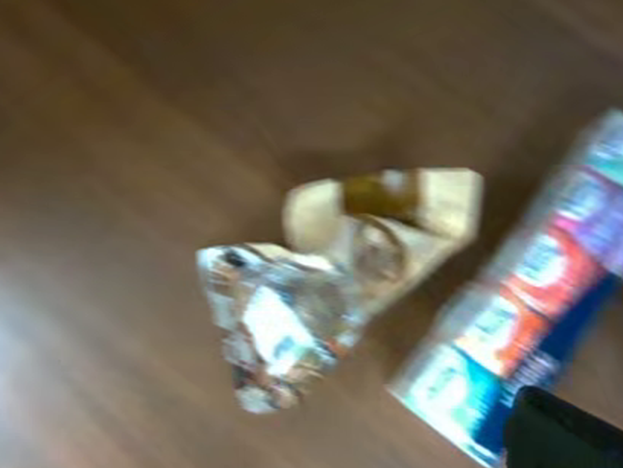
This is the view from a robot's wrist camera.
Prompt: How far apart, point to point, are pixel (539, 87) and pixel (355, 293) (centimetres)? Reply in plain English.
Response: The distance from pixel (539, 87) to pixel (355, 293) is 25.0 centimetres.

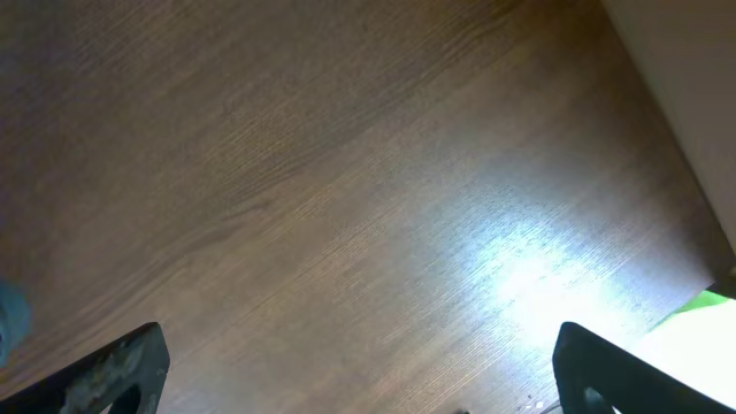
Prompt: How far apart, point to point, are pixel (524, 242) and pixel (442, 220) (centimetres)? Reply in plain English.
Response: The distance from pixel (524, 242) to pixel (442, 220) is 9.6 centimetres.

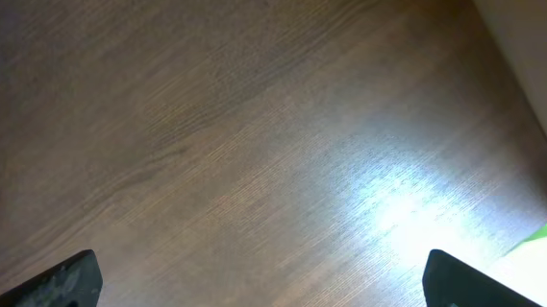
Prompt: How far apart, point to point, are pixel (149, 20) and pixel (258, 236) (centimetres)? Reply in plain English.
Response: The distance from pixel (149, 20) to pixel (258, 236) is 27.6 centimetres.

